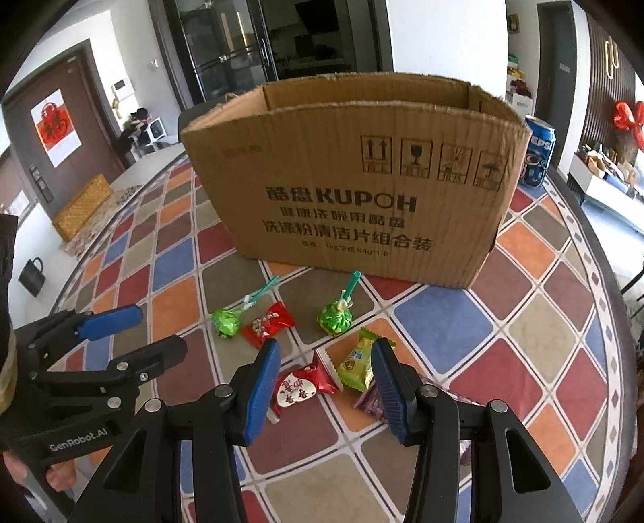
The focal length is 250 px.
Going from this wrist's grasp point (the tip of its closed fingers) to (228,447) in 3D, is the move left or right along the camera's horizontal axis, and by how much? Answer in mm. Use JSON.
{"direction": "left", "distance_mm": 28}

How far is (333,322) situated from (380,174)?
0.347ft

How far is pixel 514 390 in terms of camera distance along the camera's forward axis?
13.5 centimetres

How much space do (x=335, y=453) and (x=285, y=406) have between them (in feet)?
0.165

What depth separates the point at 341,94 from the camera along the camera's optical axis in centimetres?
21.0

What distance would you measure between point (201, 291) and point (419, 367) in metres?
0.223

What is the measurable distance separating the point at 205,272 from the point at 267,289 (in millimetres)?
89

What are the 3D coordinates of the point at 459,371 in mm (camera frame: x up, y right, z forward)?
(-71, 100, 157)

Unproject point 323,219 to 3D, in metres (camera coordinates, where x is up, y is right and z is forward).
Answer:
(0.041, -0.001, 0.177)

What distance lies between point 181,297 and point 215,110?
0.643 ft

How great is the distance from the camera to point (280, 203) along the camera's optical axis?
0.573ft

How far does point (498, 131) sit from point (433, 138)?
36 millimetres

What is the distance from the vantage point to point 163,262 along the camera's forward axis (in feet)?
0.941

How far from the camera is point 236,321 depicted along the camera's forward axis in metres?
0.196

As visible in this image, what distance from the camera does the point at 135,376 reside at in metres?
0.090

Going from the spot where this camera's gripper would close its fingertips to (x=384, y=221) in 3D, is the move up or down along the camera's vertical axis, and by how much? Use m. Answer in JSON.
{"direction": "up", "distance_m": 0.073}

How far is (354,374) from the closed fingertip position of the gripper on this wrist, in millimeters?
47

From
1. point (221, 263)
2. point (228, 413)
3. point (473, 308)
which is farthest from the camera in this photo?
point (221, 263)

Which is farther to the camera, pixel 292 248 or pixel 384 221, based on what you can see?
pixel 292 248

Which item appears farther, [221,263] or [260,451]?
[221,263]

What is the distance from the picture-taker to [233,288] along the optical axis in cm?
23.9

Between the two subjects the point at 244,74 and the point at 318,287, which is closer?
the point at 318,287

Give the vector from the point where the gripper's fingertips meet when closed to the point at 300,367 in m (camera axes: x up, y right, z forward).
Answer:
(-0.032, -0.020, 0.051)

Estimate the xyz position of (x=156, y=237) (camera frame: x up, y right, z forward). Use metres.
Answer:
(0.063, -0.271, 0.329)

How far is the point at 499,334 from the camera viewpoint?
166 millimetres

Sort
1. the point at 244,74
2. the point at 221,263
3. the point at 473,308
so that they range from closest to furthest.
the point at 473,308 < the point at 221,263 < the point at 244,74

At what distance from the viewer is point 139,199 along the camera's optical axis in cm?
46.2
